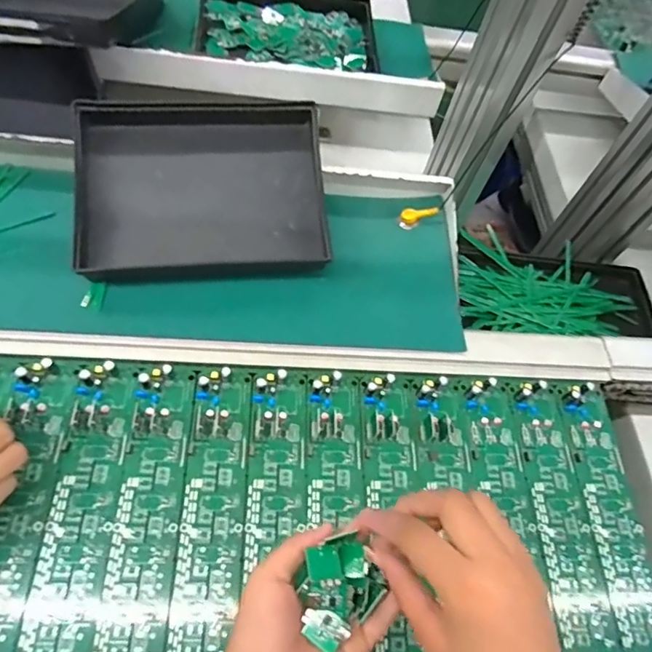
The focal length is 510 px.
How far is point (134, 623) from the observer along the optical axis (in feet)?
1.170

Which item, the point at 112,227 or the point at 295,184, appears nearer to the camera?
the point at 112,227

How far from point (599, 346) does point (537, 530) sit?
0.200m

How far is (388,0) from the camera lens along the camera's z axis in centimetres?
102.5

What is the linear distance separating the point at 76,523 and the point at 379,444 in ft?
0.798

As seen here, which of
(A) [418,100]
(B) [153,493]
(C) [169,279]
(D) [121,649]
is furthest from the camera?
(A) [418,100]

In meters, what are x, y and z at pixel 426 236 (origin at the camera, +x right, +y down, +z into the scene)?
(0.108, -0.097, 0.555)

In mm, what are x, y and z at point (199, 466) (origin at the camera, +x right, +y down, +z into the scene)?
(-102, 114, 415)

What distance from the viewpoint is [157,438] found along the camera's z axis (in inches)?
16.62

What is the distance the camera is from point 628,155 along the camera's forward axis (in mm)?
671

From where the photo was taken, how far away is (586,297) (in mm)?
660

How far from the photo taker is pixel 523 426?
47.3 centimetres

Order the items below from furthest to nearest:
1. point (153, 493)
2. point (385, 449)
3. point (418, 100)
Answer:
1. point (418, 100)
2. point (385, 449)
3. point (153, 493)

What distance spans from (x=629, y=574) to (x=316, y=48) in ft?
2.244

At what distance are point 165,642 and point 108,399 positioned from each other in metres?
0.187

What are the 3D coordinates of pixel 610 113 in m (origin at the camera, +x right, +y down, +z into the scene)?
(0.453, -0.339, 0.819)

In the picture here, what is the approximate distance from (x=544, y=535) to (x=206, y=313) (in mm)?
357

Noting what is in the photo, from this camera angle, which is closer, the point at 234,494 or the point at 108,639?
the point at 108,639

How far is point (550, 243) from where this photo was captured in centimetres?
83.1

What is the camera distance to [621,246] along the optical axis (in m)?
0.692

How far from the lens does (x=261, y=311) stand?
508 millimetres

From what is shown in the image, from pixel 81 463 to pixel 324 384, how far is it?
204mm

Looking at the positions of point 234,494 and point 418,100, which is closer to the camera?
point 234,494
